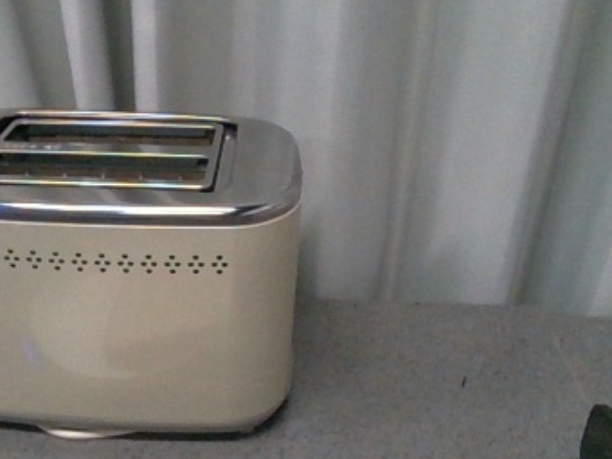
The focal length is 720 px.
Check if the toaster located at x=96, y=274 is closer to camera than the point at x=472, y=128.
yep
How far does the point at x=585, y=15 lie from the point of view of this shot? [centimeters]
56.6 cm
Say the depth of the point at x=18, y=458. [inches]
17.9 in
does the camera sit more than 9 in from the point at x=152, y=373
yep
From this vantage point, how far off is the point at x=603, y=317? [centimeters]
65.5 cm
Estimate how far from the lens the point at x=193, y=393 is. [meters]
0.451 m
